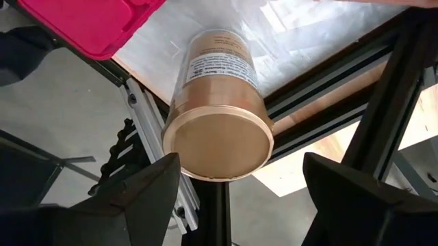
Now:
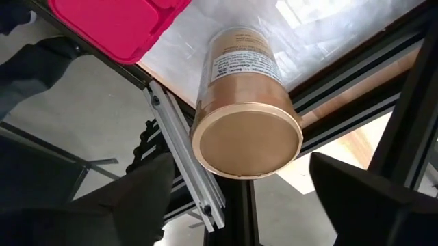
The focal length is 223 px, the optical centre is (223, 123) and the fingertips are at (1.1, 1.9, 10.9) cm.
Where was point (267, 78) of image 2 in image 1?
[242, 82]
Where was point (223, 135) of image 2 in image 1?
[196, 137]
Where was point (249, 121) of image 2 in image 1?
[222, 124]
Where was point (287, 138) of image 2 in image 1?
[258, 142]
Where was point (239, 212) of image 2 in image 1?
[213, 214]
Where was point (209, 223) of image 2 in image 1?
[182, 225]
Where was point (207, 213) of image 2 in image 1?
[180, 215]
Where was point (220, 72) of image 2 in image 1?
[195, 73]
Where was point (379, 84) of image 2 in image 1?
[353, 92]
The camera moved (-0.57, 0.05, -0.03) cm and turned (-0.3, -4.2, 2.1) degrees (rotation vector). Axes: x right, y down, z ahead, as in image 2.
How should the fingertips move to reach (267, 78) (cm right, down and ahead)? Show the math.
Match in image 1: (242, 82)
Lens distortion: small
With the camera's turn undone = (242, 82) rotated by (0.3, 4.2, -2.1) degrees = (257, 79)
Parallax in x = 257 - 267 = -10 px
Pixels from centre = 257 - 223 = 34 px
Depth = (focal length · move right - pixels from centre · move ahead) / parallax = (223 · (-0.57) - 34 · (-0.03)) / (-10) = (-127.11 - (-1.02)) / (-10) = -126.09 / (-10) = 12.6 cm
Right of the camera = (x - centre x) · depth / focal length = (267 - 223) · 12.6 / 223 = 2.5 cm
Down from the camera = (y - centre y) · depth / focal length = (78 - 123) · 12.6 / 223 = -2.5 cm
From the fingertips = (right, down, depth) - fingertips = (2.5, -2.5, 12.6) - (1.1, 1.9, 10.9) = (1.4, -4.4, 1.7) cm
Is that point where the fingertips would close? no
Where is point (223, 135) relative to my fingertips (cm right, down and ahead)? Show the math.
Match in image 1: (196, 137)
Lens distortion: small
With the camera's turn undone = (196, 137) rotated by (0.3, 4.2, -2.1) degrees = (213, 136)
Parallax in x = 213 - 223 = -10 px
Pixels from centre = 213 - 223 = -10 px
Depth = (focal length · move right - pixels from centre · move ahead) / parallax = (223 · (-0.57) - (-10) · (-0.03)) / (-10) = (-127.11 - 0.3) / (-10) = -127.41 / (-10) = 12.7 cm
Right of the camera = (x - centre x) · depth / focal length = (223 - 223) · 12.7 / 223 = 0.0 cm
Down from the camera = (y - centre y) · depth / focal length = (135 - 123) · 12.7 / 223 = 0.7 cm
From the fingertips = (right, down, depth) - fingertips = (0.0, 0.7, 12.7) - (1.1, 1.9, 10.9) = (-1.1, -1.2, 1.8) cm
Is that point where the fingertips would close? no
